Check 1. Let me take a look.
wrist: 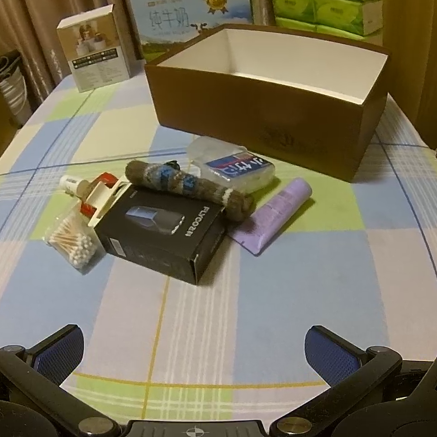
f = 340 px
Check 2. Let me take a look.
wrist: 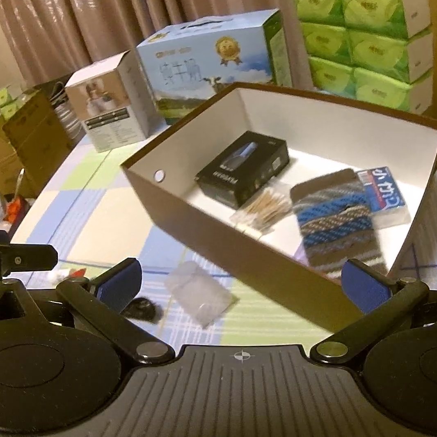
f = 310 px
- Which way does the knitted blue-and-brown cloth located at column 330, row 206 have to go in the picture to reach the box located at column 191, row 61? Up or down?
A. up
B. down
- A
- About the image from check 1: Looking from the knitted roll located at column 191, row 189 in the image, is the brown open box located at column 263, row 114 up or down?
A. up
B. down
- A
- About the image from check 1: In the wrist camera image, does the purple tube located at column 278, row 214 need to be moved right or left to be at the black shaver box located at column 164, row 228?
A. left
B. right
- A
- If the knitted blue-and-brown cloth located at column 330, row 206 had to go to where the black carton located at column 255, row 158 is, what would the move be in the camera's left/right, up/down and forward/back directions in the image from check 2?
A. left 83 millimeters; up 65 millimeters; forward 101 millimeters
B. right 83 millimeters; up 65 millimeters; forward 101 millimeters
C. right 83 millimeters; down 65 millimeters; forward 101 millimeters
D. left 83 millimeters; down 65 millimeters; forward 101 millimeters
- A
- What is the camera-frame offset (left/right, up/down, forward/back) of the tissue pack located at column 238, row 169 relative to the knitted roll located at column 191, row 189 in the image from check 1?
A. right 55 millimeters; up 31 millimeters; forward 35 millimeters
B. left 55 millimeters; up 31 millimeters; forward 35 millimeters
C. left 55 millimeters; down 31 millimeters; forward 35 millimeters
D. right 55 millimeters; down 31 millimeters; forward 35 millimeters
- A
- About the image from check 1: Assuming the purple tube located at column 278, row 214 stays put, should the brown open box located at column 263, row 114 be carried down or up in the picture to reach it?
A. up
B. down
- B
